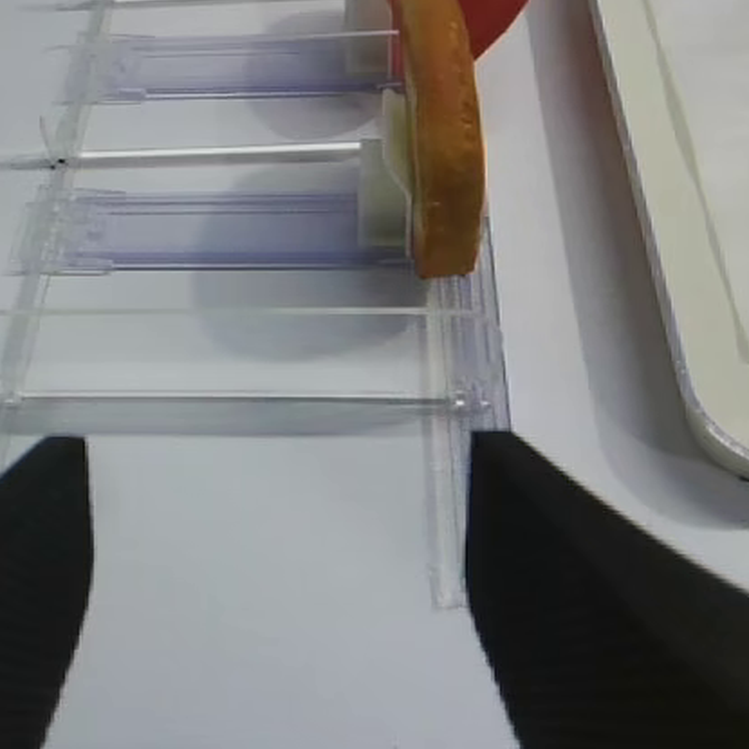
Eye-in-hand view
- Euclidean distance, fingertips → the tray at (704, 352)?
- around 24 cm
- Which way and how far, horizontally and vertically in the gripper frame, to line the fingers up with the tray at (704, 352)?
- 15 cm right; 6 cm down
